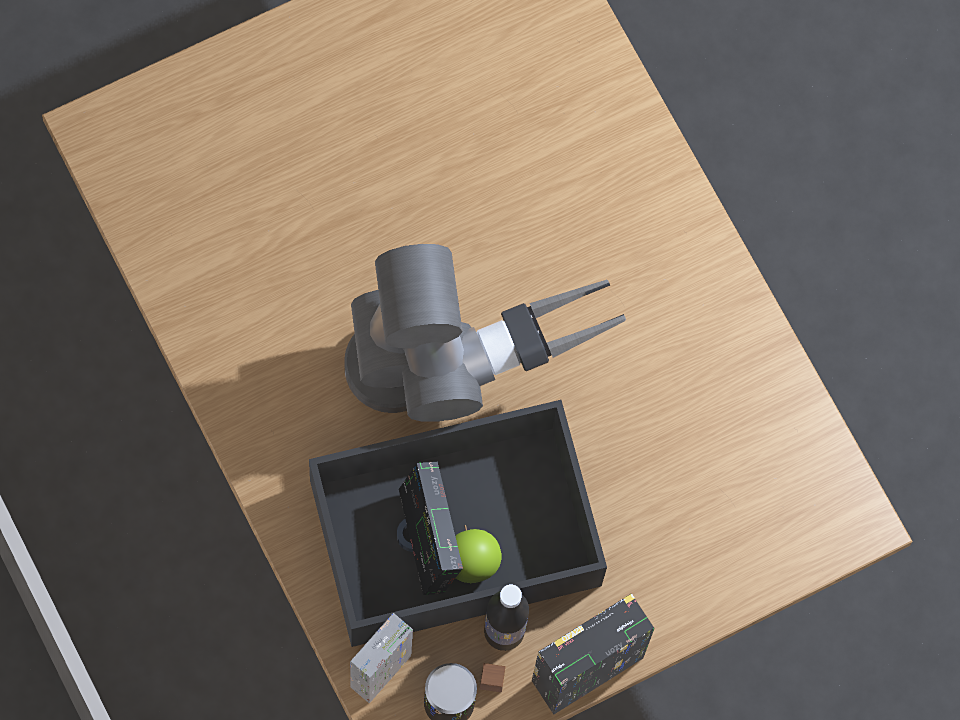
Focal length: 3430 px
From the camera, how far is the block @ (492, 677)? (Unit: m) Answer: I'd say 4.98 m.
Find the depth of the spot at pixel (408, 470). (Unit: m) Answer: 5.11 m, roughly.
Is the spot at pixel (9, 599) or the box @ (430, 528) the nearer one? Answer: Looks like the box @ (430, 528).
